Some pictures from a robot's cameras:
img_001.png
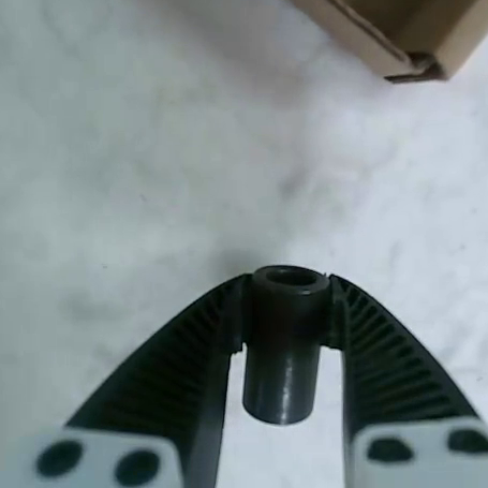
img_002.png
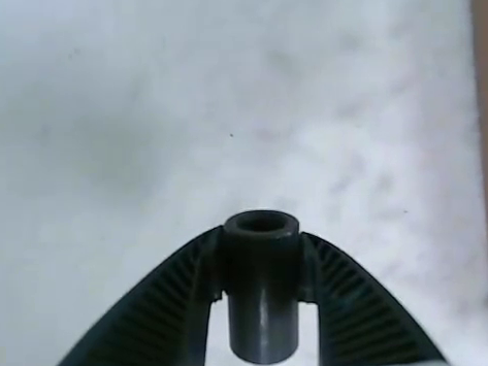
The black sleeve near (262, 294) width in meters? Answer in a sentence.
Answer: My estimate is 0.022 meters.
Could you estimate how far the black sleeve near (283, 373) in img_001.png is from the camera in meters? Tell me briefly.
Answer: Looks like 0.120 meters.
